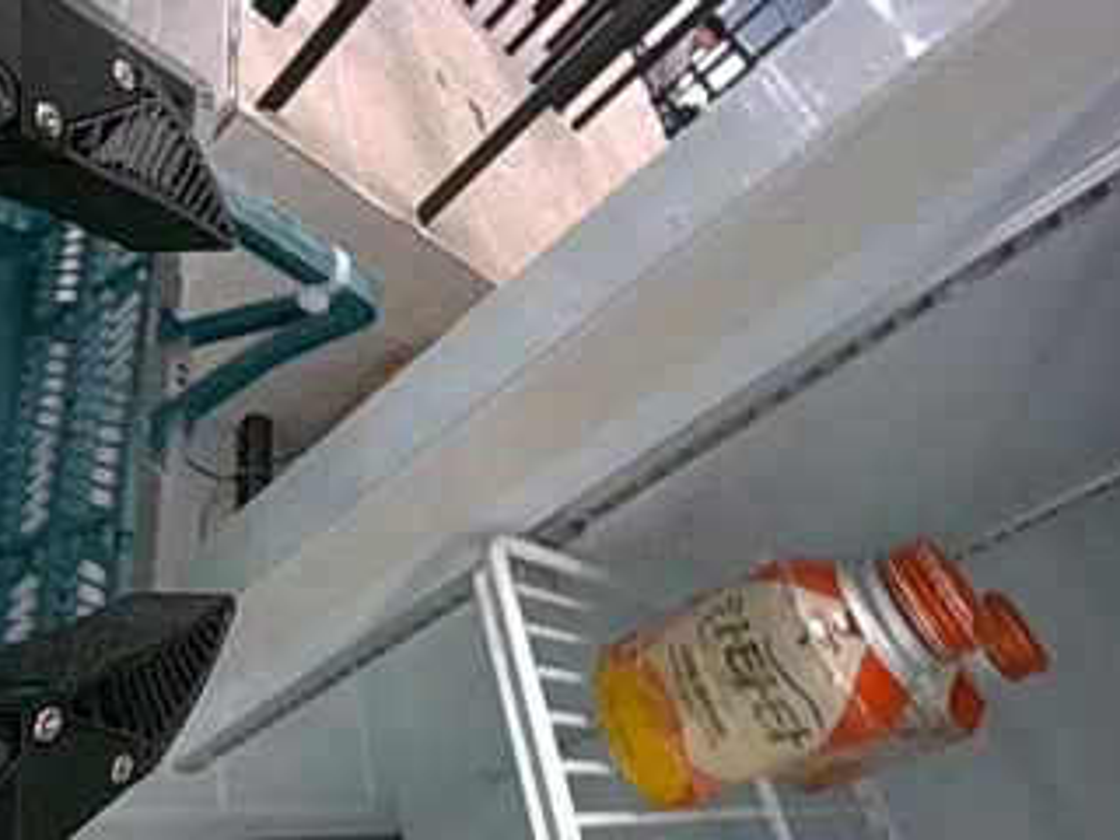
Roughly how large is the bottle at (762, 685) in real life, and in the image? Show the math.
Actual size ≈ 12.9 cm
Edges: (618, 758), (969, 582)
Size in the image = √((969 - 618)² + (758 - 582)²) = 393 px
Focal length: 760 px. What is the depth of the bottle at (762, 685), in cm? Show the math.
Distance = focal length · actual size / size in the image = 760 · 12.9 / 393 = 24.9 cm
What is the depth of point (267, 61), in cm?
101.3
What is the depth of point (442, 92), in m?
1.59
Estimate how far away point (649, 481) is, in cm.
30.9
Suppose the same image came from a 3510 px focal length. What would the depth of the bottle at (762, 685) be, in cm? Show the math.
Distance = focal length · actual size / size in the image = 3510 · 12.9 / 393 = 115.2 cm
